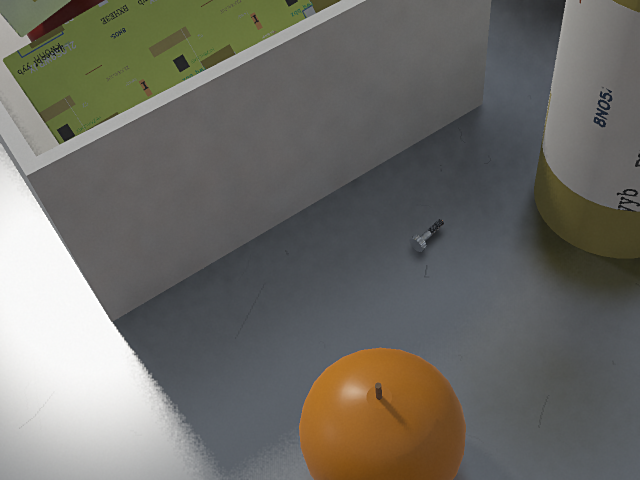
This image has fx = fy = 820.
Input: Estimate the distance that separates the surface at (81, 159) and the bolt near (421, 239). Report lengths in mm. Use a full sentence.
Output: The estimated distance from the bolt near (421, 239) to the surface at (81, 159) is 184mm.
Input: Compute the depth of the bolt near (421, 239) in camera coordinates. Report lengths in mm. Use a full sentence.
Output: The camera sees the bolt near (421, 239) at a depth of 443mm.
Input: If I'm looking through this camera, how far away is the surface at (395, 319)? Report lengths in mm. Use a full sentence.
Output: The camera's distance to the surface at (395, 319) comes out to 426mm.
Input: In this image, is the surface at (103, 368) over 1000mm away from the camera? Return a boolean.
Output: False
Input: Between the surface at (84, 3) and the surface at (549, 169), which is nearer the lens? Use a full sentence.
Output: In this photo, of the surface at (549, 169) and the surface at (84, 3), the one closer to the camera is the surface at (549, 169).
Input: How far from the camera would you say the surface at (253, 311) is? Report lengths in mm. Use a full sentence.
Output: As far as I can tell, the surface at (253, 311) is 437mm from the camera.
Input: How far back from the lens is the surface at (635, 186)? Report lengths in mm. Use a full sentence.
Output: The surface at (635, 186) appears at a camera distance of 389mm.
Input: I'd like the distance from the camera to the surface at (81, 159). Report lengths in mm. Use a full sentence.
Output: Looking through the camera, the surface at (81, 159) is about 357mm away.
